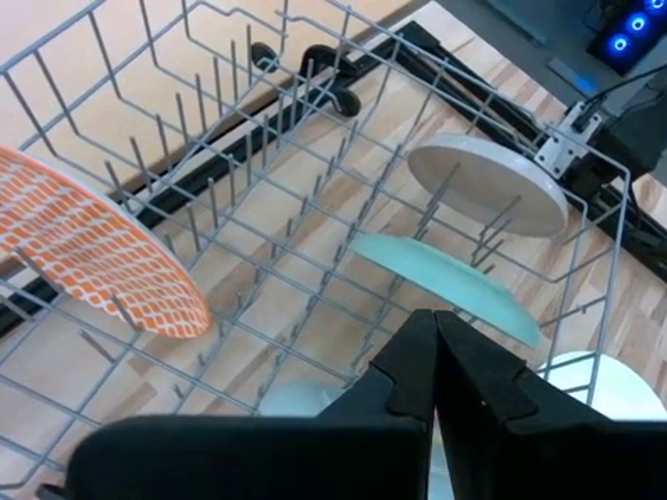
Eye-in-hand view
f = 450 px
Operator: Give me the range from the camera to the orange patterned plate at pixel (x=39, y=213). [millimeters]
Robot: 323 mm
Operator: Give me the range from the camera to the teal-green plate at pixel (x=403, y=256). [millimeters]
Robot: 350 mm
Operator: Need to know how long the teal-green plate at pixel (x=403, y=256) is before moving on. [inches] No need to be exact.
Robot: 6 in
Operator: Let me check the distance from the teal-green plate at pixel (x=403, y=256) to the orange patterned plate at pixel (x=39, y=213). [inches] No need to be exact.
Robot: 11 in
